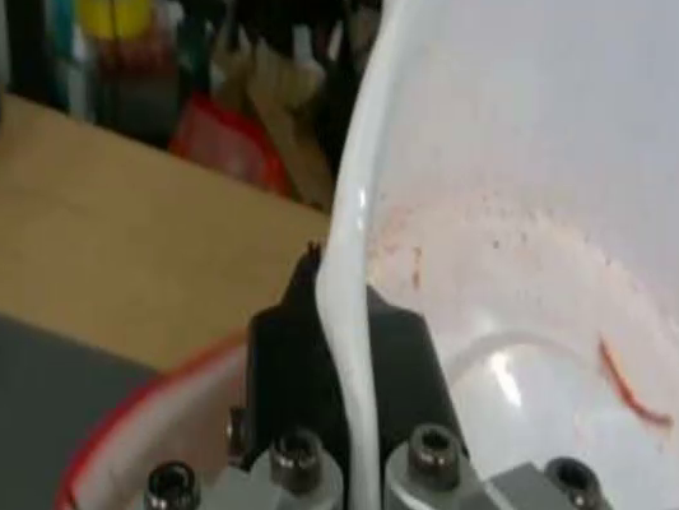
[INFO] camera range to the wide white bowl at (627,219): 23.7 cm
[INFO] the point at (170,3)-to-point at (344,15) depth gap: 111.2 cm
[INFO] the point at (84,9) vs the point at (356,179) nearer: the point at (356,179)
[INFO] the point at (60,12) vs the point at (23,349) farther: the point at (60,12)
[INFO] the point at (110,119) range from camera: 97.9 cm
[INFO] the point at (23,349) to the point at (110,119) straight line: 50.2 cm
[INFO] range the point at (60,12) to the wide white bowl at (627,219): 93.7 cm
